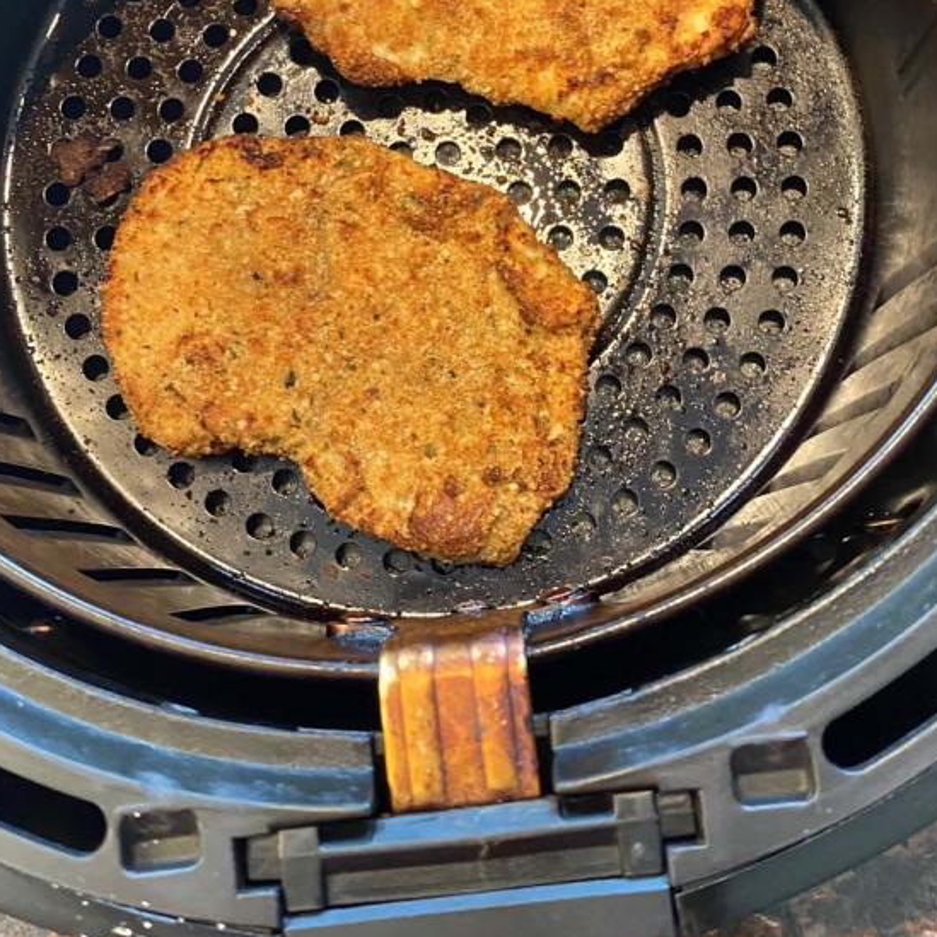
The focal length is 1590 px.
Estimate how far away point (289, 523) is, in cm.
37.3
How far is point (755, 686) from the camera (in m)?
0.256
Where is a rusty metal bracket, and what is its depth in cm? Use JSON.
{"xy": [456, 715], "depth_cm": 25.9}
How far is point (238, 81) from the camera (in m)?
0.398
